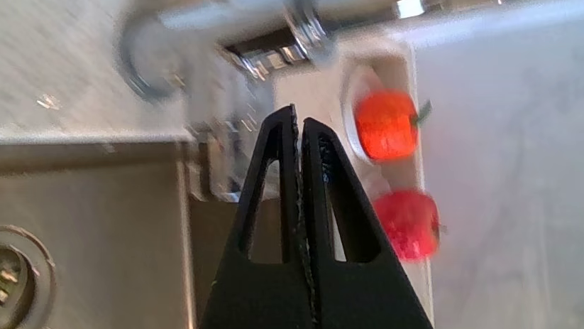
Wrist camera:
[INFO] pixel (189, 259) distance from lens: 58 centimetres
[INFO] pixel (107, 186) depth value: 48 centimetres
[INFO] pixel (77, 76) observed depth: 23 centimetres
